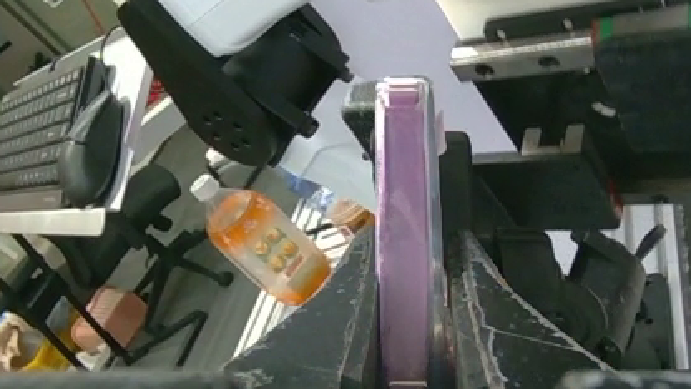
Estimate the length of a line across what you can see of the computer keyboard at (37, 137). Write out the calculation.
Physical size ≈ 15.1 cm
Edges: (14, 210), (60, 71)
Apparent size = sqrt((60 - 14)^2 + (210 - 71)^2) = 146 px
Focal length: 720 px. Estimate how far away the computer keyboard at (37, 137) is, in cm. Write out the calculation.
Depth = focal length * physical size / apparent size = 720 * 15.1 / 146 = 74.5 cm
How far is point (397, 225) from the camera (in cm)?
11.6
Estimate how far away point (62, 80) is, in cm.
71.0
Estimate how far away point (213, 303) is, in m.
2.748
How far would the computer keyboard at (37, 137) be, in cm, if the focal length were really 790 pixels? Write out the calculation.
Depth = focal length * physical size / apparent size = 790 * 15.1 / 146 = 81.7 cm
